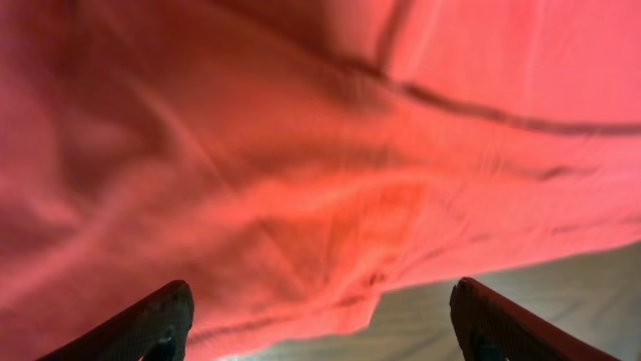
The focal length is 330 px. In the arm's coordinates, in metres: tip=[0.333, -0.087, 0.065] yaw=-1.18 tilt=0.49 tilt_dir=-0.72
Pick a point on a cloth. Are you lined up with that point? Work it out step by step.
Cloth: pixel (307, 154)
Going straight down, the gripper lands at: (255, 214)
Gap right in the picture ≈ 0.028 m
Gap up in the picture ≈ 0.028 m
Picture right, in the arm's axes = (cos(yaw), sin(yaw)) = (cos(-1.18), sin(-1.18)) = (0.381, -0.925)
Picture up, in the arm's axes = (-sin(yaw), cos(yaw)) = (0.925, 0.381)
Move = gap right × picture right + gap up × picture up = 0.028 × (0.381, -0.925) + 0.028 × (0.925, 0.381) = (0.037, -0.015) m
Target = tip + move = (0.333, -0.087) + (0.037, -0.015) = (0.370, -0.102) m
Distance to move = √(0.037² + (-0.015)²) = 0.040 m
Lined up (within 0.02 m)? 0.040 ≥ 0.02, so no
